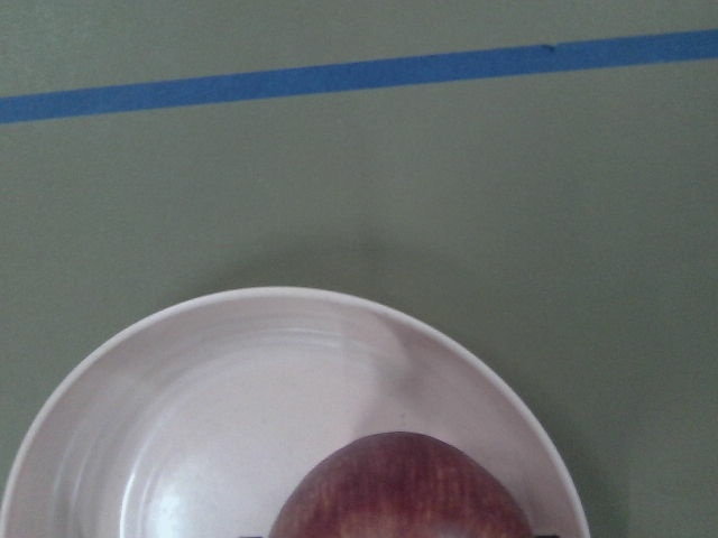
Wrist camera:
Query: Give the depth of the spot at pixel (247, 149) relative to the camera.
Result: approx. 19.3 cm
Query: Give the 3D distance separating the spot at pixel (463, 49) and the spot at pixel (569, 101).
Result: approx. 4.1 cm
Query: The spot at pixel (569, 101) is how far from the camera?
Result: approx. 18.3 cm
Query: Find the depth of the spot at pixel (84, 275).
Result: approx. 20.0 cm
Query: How far into the scene is the spot at pixel (256, 71), counting from the camera?
Result: approx. 19.1 cm
Query: How far is the spot at pixel (256, 71) away from the spot at pixel (608, 170)?
Result: approx. 13.1 cm
Query: Which of the spot at pixel (417, 475) and the spot at pixel (463, 49) is at the greater distance from the camera?
Result: the spot at pixel (463, 49)
